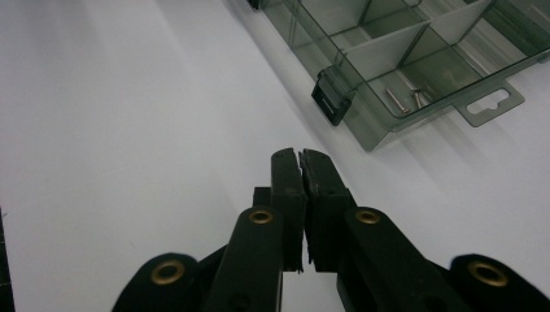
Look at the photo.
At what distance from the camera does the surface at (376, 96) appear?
5.6 in
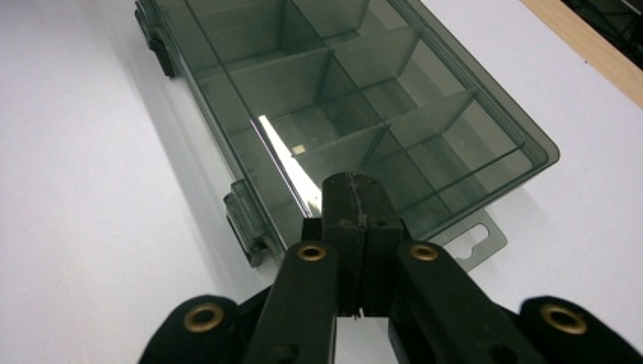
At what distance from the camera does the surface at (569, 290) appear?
6.6 in
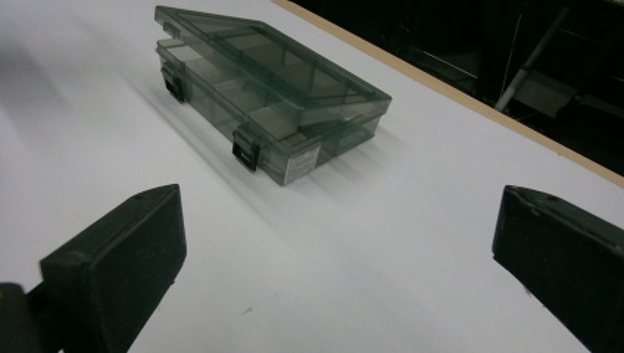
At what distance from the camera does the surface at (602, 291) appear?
2.4 in
